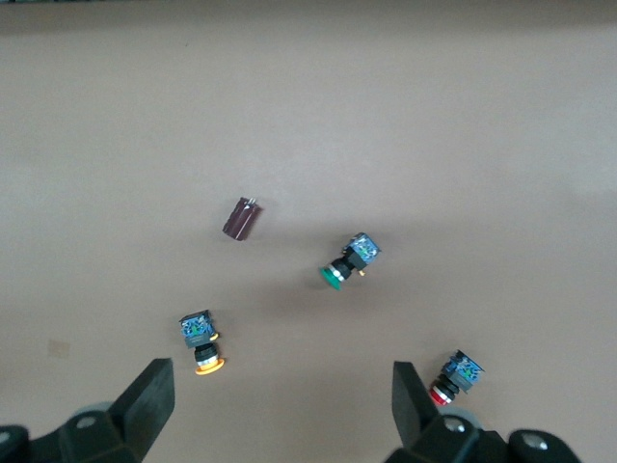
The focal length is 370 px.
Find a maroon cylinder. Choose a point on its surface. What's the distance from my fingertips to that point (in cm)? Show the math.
Where the fingertips would meet: pixel (286, 368), depth ≈ 16.4 cm
Maroon cylinder: pixel (238, 226), depth ≈ 47.9 cm
Ahead = object depth − fingertip depth = 47.9 − 16.4 = 31.5 cm
Right of the fingertips ≈ -8.2 cm
Down from the fingertips ≈ -6.8 cm
Straight-line distance = √(ahead² + right² + down²) = √(31.5² + (-8.2)² + (-6.8)²) = 33.3 cm
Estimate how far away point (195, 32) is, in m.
0.477
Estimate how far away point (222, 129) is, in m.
0.489
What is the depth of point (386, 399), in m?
0.530
